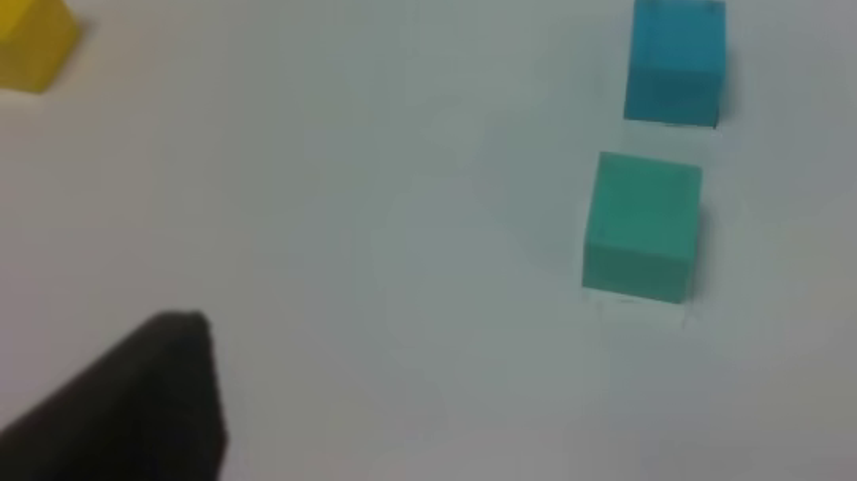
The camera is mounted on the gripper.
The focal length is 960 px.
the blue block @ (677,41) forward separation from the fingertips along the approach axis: 286 mm
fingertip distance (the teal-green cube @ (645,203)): 249 mm
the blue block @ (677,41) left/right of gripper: right
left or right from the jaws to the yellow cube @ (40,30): left
